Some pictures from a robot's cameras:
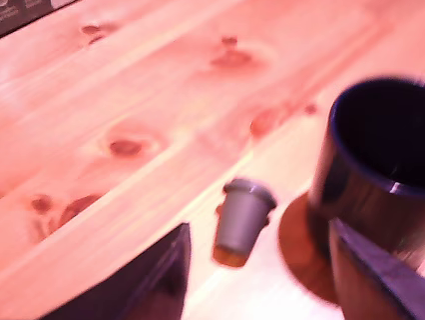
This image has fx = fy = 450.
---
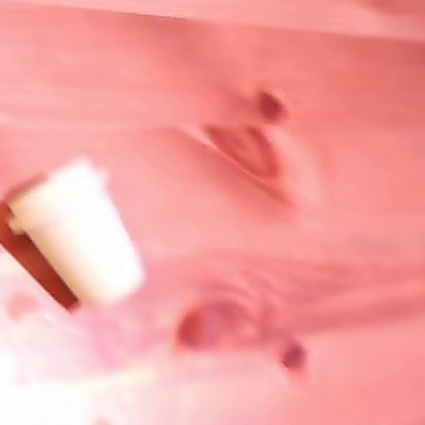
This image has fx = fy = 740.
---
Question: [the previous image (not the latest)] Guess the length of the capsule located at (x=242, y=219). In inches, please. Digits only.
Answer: 2.1

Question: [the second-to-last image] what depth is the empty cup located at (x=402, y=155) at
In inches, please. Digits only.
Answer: 11.3

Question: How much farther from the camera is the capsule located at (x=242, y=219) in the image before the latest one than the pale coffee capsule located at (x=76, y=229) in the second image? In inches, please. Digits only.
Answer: 1.6

